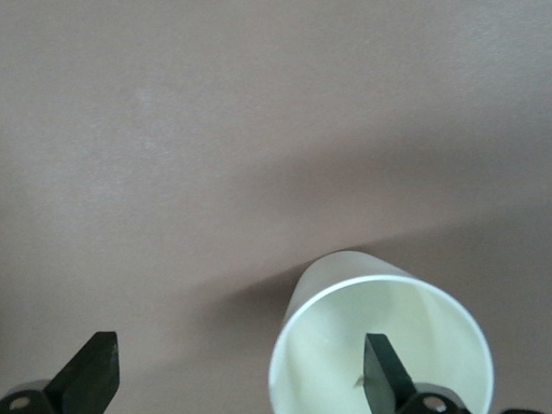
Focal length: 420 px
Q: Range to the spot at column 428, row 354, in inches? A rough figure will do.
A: Roughly 7in.
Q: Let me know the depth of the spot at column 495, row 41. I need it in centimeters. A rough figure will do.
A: Roughly 21cm.
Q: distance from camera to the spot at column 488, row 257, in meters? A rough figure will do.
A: Roughly 0.22m.
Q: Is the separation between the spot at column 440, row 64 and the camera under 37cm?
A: Yes.
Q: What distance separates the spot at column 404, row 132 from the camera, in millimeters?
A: Roughly 216mm.
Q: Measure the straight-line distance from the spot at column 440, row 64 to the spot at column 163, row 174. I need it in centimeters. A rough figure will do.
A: Roughly 15cm.
